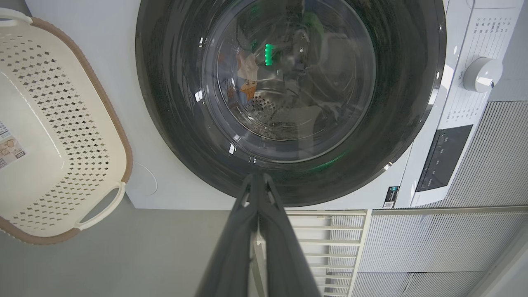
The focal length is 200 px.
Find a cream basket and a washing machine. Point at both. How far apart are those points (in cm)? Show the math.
Cream basket: pixel (54, 128), depth ~ 36.6 cm
Washing machine: pixel (173, 194), depth ~ 49.0 cm
Offset in the image plane ~ 23.7 cm
Depth offset = 49.0 - 36.6 = 12.4 cm
Distance = sqrt(offset in the image plane**2 + depth offset**2) = sqrt(23.7**2 + 12.4**2) = 26.7 cm
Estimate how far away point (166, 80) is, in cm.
31.6
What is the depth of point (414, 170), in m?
0.37
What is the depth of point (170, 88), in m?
0.32
